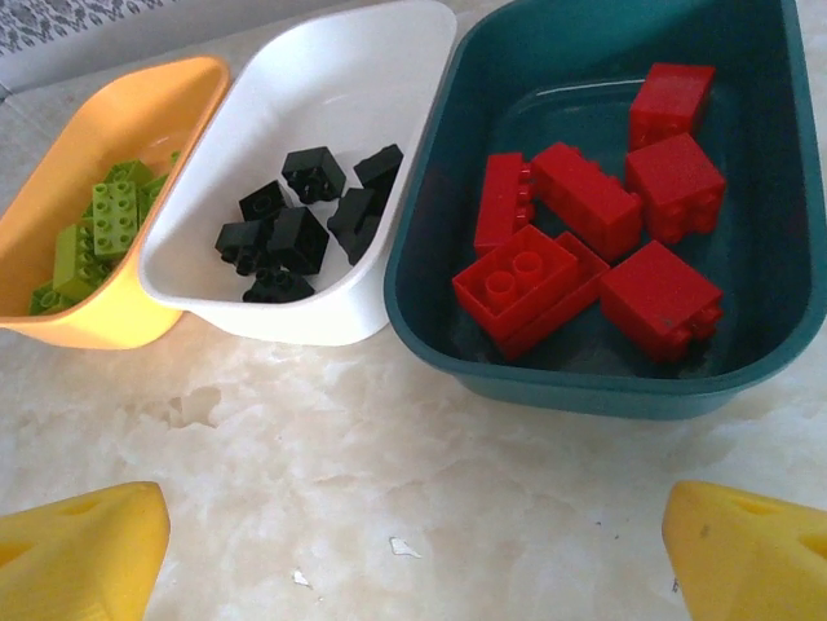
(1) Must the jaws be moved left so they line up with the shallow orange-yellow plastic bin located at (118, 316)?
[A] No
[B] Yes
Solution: [B]
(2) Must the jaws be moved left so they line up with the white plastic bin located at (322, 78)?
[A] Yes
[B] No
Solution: [A]
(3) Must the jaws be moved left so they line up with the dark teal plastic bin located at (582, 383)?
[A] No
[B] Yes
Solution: [A]
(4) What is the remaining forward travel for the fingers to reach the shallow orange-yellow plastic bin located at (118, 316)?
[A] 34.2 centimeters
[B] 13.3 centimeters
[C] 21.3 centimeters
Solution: [C]
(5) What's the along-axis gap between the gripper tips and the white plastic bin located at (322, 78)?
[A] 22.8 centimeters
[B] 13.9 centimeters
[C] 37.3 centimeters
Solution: [C]
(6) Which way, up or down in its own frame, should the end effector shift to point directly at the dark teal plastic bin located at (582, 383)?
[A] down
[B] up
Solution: [A]
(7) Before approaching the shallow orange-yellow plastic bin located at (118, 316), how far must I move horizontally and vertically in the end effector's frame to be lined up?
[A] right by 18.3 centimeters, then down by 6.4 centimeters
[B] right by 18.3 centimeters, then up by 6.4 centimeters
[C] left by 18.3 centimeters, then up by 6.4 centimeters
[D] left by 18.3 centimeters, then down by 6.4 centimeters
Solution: [D]
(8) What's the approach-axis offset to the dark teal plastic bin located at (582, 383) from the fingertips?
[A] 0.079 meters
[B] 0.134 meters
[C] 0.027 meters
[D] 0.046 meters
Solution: [A]
